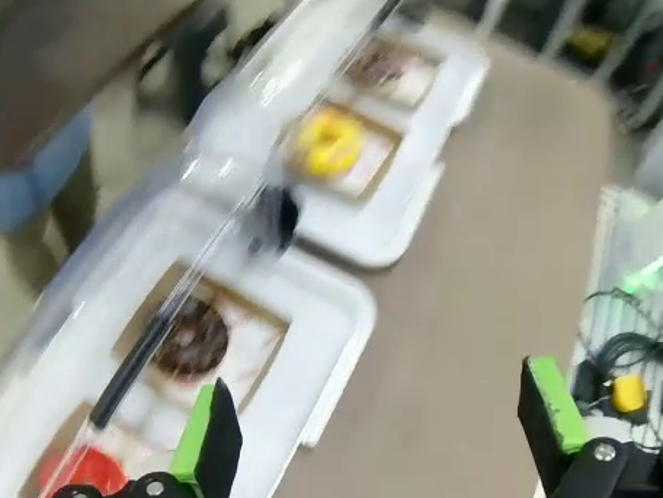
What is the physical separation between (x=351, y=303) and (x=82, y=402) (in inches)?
11.87

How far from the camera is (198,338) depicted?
510 millimetres

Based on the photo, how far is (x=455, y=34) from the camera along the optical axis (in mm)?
872

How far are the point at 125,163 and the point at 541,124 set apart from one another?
136.7cm

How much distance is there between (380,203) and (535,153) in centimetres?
29.1

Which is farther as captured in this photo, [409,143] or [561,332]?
[409,143]

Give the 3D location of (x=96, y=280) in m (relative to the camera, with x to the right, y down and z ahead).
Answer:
(-0.252, 0.035, 0.529)

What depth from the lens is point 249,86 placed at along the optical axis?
1.638ft

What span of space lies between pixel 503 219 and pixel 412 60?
0.983 ft

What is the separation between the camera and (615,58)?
2.390 metres

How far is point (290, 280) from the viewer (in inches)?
22.69

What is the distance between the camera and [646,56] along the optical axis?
240.4 cm

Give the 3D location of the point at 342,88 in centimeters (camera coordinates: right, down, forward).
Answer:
(1.6, -23.2, 73.9)

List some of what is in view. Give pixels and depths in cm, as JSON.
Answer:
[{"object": "chocolate donut", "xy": [194, 340], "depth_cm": 51.0}]

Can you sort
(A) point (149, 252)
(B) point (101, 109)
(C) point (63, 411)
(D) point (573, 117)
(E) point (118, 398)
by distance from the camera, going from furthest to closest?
(B) point (101, 109) → (D) point (573, 117) → (A) point (149, 252) → (C) point (63, 411) → (E) point (118, 398)

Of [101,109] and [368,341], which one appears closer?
[368,341]

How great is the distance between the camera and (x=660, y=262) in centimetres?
81.8

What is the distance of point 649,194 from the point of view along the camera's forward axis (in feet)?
7.034
